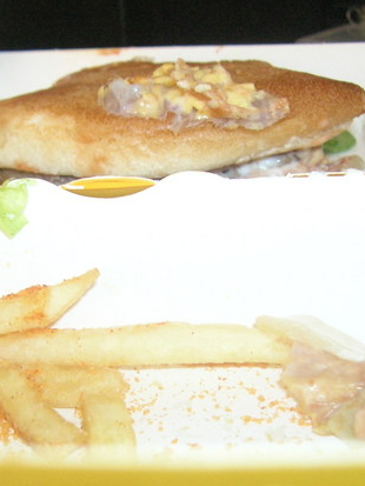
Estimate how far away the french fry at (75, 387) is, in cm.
15.4
